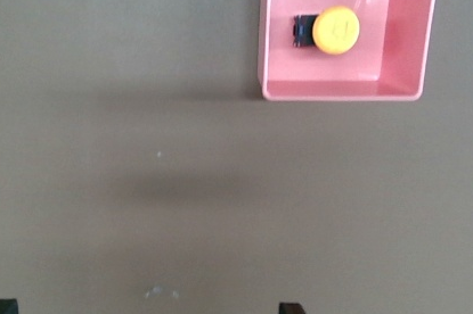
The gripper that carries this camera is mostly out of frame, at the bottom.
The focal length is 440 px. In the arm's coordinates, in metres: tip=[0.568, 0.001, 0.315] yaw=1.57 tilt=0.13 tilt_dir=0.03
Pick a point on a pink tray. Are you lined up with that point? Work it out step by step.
Pink tray: pixel (392, 2)
Where the gripper would land: (167, 136)
Gap right in the picture ≈ 0.224 m
Gap up in the picture ≈ 0.134 m
Picture right, in the arm's axes = (cos(yaw), sin(yaw)) = (cos(1.57), sin(1.57)) = (0.001, 1.000)
Picture up, in the arm's axes = (-sin(yaw), cos(yaw)) = (-1.000, 0.001)
Move = gap right × picture right + gap up × picture up = 0.224 × (0.001, 1.000) + 0.134 × (-1.000, 0.001) = (-0.134, 0.224) m
Target = tip + move = (0.568, 0.001) + (-0.134, 0.224) = (0.434, 0.225) m
Distance to move = √((-0.134)² + 0.224²) = 0.261 m
Lined up (within 0.02 m)? 0.261 ≥ 0.02, so no
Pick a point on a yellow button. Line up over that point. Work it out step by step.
Yellow button: pixel (336, 25)
Where the gripper would land: (167, 136)
Gap right in the picture ≈ 0.146 m
Gap up in the picture ≈ 0.111 m
Picture right, in the arm's axes = (cos(yaw), sin(yaw)) = (cos(1.57), sin(1.57)) = (0.001, 1.000)
Picture up, in the arm's axes = (-sin(yaw), cos(yaw)) = (-1.000, 0.001)
Move = gap right × picture right + gap up × picture up = 0.146 × (0.001, 1.000) + 0.111 × (-1.000, 0.001) = (-0.111, 0.146) m
Target = tip + move = (0.568, 0.001) + (-0.111, 0.146) = (0.457, 0.147) m
Distance to move = √((-0.111)² + 0.146²) = 0.183 m
Lined up before the move (within 0.02 m)? 0.183 ≥ 0.02, so no
